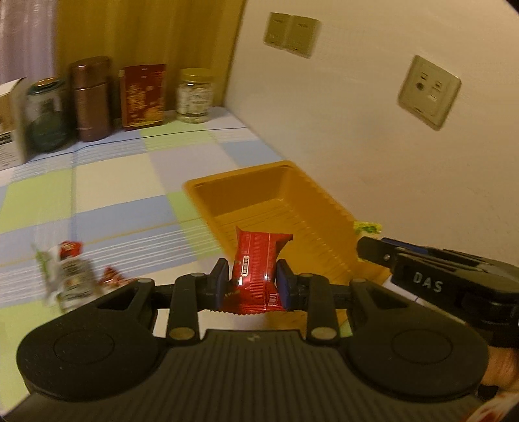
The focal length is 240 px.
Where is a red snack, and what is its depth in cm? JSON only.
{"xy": [255, 292], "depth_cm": 13.5}
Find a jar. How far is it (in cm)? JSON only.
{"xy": [195, 88], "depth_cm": 55.7}
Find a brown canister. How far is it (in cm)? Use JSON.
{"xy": [90, 73], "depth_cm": 38.2}
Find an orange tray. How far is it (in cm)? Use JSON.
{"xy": [272, 198], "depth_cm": 44.9}
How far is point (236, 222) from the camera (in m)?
0.390
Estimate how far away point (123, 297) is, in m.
0.078
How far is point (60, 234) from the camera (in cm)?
29.1
